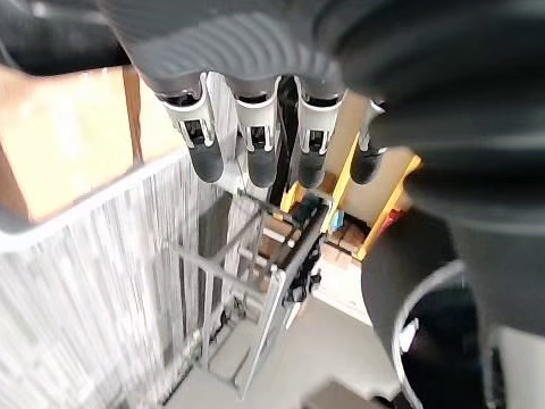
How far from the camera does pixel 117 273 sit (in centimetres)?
146.1

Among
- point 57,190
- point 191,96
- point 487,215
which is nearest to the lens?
point 487,215

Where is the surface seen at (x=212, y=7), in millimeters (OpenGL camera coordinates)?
(-11, 38, -72)

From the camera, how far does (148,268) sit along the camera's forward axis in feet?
5.473

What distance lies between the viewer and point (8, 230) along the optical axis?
38.8 cm

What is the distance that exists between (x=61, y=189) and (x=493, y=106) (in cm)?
47.9

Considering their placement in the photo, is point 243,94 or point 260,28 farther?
point 243,94

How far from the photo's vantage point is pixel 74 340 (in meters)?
1.382

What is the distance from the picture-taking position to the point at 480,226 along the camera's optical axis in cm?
6.1

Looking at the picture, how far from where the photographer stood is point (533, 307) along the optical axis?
61mm

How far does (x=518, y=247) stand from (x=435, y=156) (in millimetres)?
22

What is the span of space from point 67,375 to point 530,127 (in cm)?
181.4

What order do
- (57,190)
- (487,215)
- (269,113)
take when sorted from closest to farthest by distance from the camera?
(487,215) < (269,113) < (57,190)

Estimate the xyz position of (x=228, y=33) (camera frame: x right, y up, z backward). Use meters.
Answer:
(-0.009, 0.036, -0.079)

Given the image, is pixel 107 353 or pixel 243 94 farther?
pixel 107 353

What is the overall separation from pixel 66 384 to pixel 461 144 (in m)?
1.843

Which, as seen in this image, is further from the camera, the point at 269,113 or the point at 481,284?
the point at 269,113

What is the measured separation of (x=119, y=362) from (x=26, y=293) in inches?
37.19

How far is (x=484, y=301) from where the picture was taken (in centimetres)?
7.2

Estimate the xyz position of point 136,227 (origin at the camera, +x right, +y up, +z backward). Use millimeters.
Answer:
(-560, -99, -1454)

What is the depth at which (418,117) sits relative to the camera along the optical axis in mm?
65

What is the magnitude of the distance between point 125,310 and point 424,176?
5.953ft

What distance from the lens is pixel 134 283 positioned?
63.52 inches
